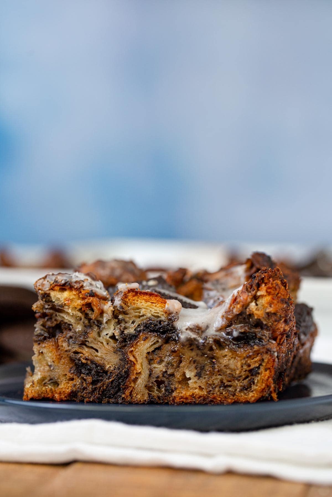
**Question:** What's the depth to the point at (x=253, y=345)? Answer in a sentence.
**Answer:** The photo places the point at (x=253, y=345) at a depth of 30.3 cm.

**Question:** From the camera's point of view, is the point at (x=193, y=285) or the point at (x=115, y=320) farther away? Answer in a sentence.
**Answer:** When the point at (x=115, y=320) and the point at (x=193, y=285) are compared by camera distance, the farther is the point at (x=193, y=285).

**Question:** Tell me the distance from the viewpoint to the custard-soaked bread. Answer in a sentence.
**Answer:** The custard-soaked bread has a depth from the camera of 31.0 cm.

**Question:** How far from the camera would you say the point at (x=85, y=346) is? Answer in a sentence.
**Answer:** The point at (x=85, y=346) appears at a camera distance of 31.4 cm.

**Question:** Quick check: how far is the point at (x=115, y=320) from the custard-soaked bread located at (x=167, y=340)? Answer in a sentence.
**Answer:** The Euclidean distance from the point at (x=115, y=320) to the custard-soaked bread located at (x=167, y=340) measures 1.9 cm.

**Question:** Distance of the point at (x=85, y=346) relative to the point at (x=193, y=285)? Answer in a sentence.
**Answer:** The point at (x=193, y=285) and the point at (x=85, y=346) are 6.2 cm apart.

